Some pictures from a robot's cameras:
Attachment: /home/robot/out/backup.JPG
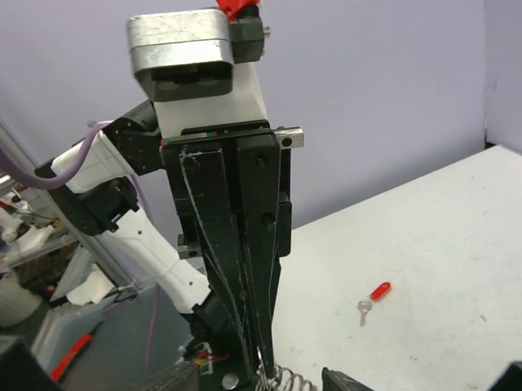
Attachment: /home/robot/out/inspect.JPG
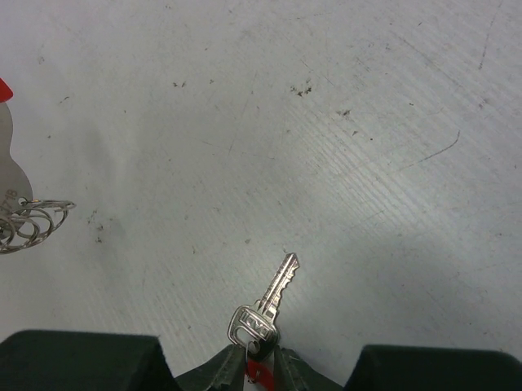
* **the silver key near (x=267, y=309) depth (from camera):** 144mm
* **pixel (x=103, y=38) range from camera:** 222mm
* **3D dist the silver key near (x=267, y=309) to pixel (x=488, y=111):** 121mm
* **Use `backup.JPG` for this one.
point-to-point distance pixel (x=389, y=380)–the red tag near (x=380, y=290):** 150mm
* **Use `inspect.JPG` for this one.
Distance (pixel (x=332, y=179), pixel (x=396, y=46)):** 65mm
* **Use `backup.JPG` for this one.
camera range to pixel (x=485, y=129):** 835mm
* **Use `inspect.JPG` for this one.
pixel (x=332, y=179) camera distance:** 143mm
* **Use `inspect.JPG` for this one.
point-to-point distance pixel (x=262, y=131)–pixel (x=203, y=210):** 51mm
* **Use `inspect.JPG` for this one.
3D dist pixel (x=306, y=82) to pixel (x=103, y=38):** 158mm
